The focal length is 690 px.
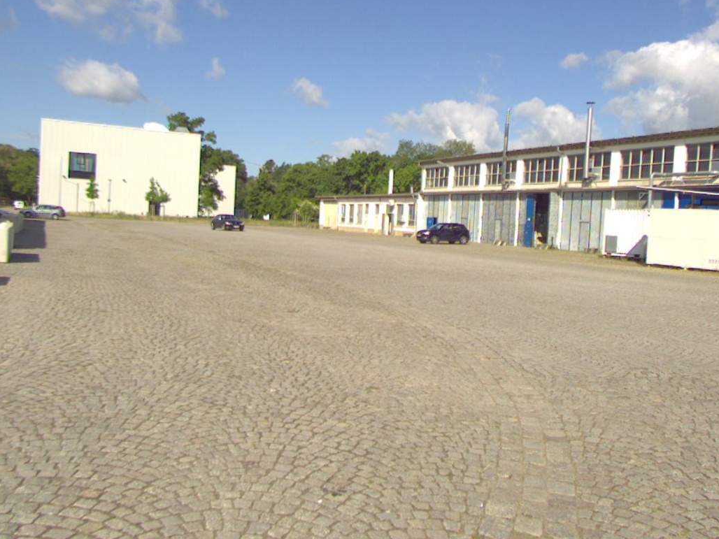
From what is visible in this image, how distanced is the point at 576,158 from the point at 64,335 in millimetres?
45892

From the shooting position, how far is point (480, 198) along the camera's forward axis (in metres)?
59.4

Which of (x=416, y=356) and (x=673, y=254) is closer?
(x=416, y=356)

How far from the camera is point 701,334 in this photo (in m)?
9.95

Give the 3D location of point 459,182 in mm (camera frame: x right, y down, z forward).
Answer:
(8938, -7516, 62480)

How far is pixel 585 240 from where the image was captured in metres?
48.2

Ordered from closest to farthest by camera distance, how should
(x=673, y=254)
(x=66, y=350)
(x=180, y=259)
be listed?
(x=66, y=350)
(x=180, y=259)
(x=673, y=254)

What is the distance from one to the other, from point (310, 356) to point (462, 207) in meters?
55.7

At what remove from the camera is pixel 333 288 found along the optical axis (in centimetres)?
1519

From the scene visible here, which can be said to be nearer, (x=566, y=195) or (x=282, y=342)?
(x=282, y=342)

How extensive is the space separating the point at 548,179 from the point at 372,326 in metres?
44.5

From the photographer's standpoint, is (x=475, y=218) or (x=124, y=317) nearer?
(x=124, y=317)

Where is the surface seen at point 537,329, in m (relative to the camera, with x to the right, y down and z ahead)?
(2.52, 0.82, 9.95)

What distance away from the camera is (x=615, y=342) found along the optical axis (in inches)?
357

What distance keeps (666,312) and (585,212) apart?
3736cm

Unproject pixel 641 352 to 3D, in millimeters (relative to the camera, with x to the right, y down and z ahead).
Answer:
(3366, 951, 8381)

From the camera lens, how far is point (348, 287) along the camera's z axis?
15.8 metres

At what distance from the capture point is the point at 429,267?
75.9 feet

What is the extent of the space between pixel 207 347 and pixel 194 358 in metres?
0.66

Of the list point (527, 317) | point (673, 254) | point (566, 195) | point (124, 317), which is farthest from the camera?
point (566, 195)

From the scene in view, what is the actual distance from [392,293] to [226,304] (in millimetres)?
4176

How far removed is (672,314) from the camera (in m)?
12.1

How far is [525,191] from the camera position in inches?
2124
